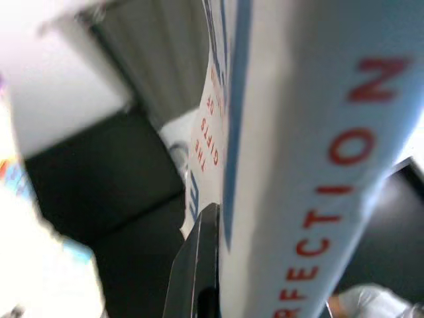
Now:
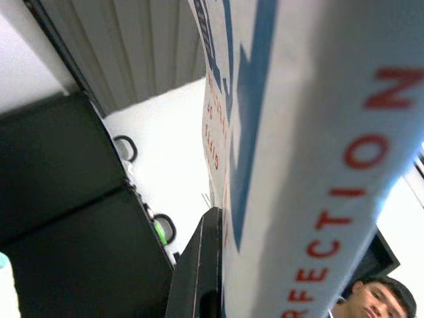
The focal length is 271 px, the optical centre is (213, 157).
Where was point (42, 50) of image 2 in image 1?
[105, 75]
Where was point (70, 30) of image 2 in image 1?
[126, 54]
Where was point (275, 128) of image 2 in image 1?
moved
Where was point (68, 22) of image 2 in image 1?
[124, 46]
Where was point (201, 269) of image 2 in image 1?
on the gripper
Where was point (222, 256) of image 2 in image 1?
on the gripper
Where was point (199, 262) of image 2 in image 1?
on the gripper
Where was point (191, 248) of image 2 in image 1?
on the gripper
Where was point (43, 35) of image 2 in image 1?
[105, 61]
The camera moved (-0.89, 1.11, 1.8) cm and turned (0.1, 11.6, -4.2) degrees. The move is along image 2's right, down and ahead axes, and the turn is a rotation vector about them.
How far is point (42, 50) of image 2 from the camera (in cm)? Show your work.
In image 1: (105, 75)
Lens distortion: small
Corrected for the turn = (105, 75) rotated by (-0.1, -11.6, 4.2) degrees = (42, 56)
Shift in y = 56 − 50 = 6 px, too small to triangulate
Estimated depth ≈ 84.6 cm
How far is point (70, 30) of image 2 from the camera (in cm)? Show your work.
In image 1: (126, 54)
Lens distortion: small
Corrected for the turn = (126, 54) rotated by (-0.1, -11.6, 4.2) degrees = (69, 37)
Shift in y = 37 − 30 = 7 px, too small to triangulate
Estimated depth ≈ 82.3 cm
